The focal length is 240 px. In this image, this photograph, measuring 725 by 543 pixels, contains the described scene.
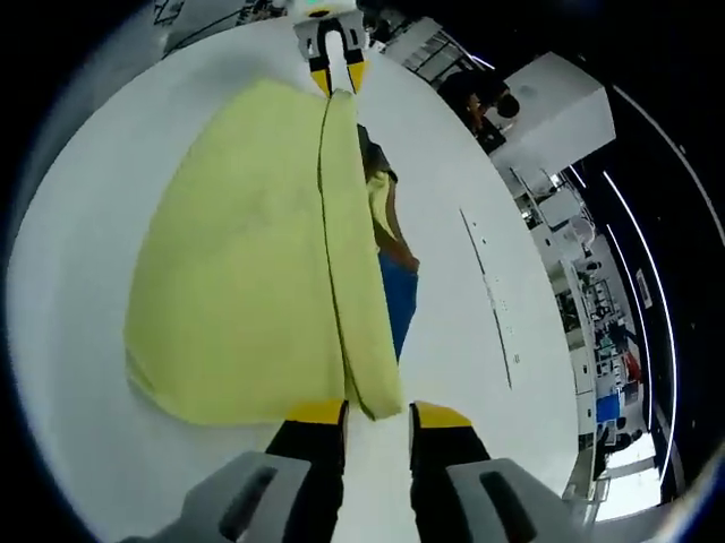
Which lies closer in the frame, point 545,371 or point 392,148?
point 392,148

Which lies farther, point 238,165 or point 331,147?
point 331,147

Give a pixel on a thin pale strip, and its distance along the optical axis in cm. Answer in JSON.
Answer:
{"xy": [491, 296], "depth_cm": 31.2}

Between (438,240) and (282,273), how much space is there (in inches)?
7.81

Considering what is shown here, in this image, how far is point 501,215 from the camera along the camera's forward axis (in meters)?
0.550

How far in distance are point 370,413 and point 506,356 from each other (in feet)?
0.793

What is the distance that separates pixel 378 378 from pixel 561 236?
229.3 centimetres

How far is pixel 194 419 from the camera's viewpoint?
7.3 centimetres

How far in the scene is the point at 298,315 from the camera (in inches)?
5.16

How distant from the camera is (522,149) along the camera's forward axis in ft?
6.215

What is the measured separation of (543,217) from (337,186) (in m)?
2.276

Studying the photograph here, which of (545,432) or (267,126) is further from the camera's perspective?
(545,432)

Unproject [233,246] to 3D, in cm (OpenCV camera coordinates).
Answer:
(-8.6, -2.6, 12.5)

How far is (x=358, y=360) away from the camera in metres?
0.135

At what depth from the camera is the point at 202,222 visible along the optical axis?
11.6cm

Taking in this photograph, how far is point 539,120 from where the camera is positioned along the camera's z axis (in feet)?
5.047

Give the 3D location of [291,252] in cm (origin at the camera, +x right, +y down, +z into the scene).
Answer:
(-5.4, -2.4, 14.7)

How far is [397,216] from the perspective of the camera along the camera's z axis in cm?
24.2
